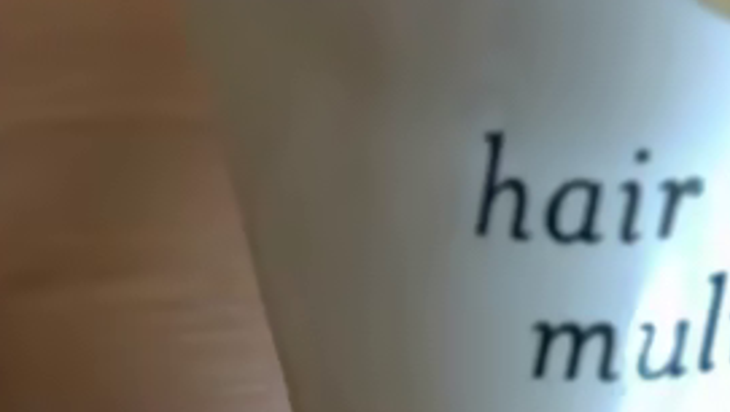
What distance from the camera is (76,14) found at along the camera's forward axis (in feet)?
1.637

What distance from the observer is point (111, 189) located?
1.577 feet

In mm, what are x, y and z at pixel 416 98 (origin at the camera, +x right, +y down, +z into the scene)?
(4, -7, 61)

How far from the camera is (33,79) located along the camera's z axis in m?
0.488

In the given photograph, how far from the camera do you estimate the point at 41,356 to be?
1.502 ft

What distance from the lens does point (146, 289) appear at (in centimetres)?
47.1

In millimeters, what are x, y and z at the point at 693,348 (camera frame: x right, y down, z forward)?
(24, 10, 60)

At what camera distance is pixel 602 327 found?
0.196ft

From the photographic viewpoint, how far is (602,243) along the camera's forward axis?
5.9 cm

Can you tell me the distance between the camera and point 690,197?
0.190 feet

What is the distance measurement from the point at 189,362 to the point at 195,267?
0.158 ft

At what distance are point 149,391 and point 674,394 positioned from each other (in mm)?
426

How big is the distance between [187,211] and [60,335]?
0.084 m

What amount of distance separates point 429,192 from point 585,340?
0.050 feet

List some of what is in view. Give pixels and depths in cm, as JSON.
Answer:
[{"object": "white tube", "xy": [526, 111], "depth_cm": 5.8}]
